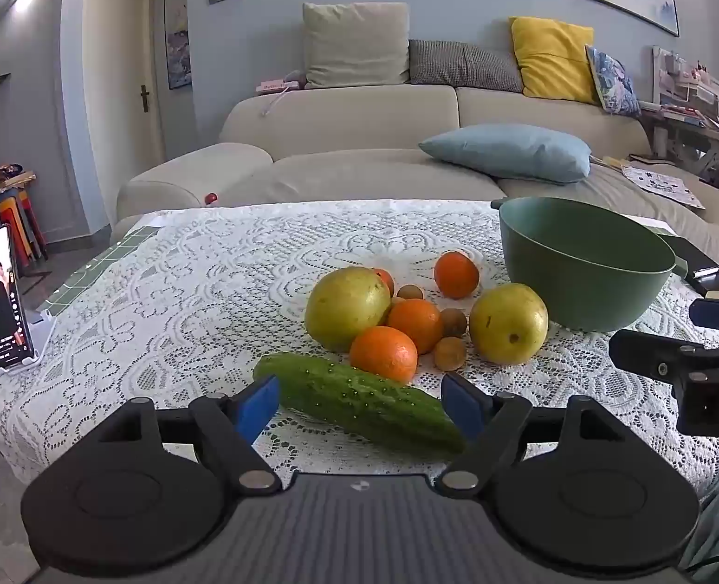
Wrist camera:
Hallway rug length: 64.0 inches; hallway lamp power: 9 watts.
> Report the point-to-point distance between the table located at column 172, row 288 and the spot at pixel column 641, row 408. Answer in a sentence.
It's about 498 millimeters.
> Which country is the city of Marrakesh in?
Morocco
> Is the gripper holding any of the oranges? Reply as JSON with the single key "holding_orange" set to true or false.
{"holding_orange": false}
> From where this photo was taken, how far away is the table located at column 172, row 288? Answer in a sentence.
That's 385 millimeters.
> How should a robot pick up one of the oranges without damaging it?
Grip it gently around its middle with just enough force to lift it, so the fruit isn't squeezed or bruised.
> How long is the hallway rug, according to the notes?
The hallway rug is 64.0 inches long.
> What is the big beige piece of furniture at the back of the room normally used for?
Sitting and relaxing
